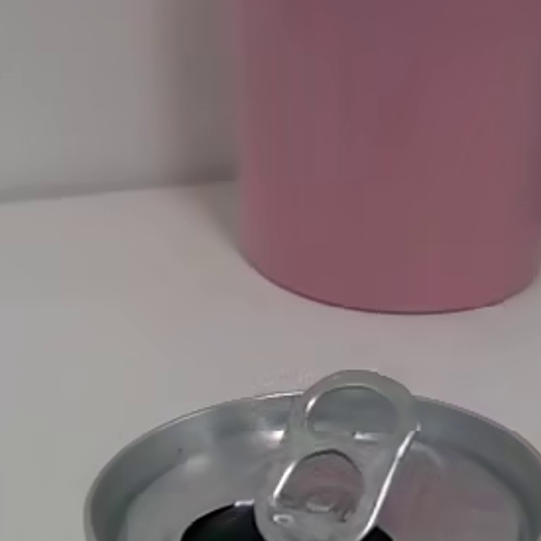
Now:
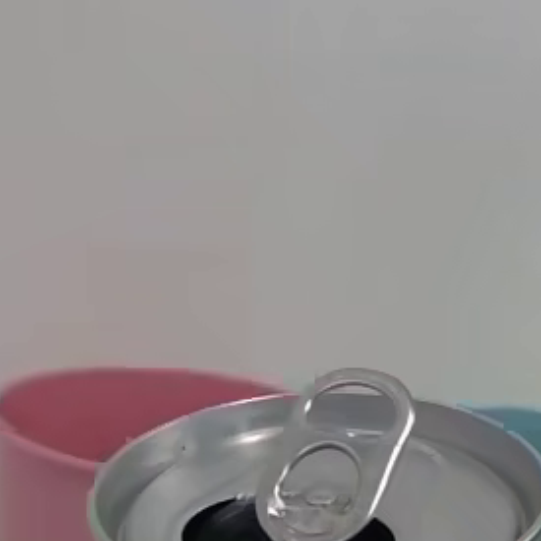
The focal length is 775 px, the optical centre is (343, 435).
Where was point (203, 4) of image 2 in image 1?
out of view
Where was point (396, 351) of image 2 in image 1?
out of view
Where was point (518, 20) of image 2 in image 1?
out of view
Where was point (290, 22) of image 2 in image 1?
out of view
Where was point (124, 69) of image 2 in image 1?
out of view
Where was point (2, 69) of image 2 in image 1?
out of view
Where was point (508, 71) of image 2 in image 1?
out of view
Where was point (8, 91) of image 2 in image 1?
out of view
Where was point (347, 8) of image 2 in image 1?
out of view
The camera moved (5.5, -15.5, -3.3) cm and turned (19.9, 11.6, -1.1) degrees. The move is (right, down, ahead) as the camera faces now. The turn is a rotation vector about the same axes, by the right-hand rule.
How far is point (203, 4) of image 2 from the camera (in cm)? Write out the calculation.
Match in image 1: out of view, so can't triangulate
Depth by eye: about 40.8 cm
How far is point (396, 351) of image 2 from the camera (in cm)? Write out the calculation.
Match in image 1: out of view, so can't triangulate
Depth by eye: about 53.1 cm
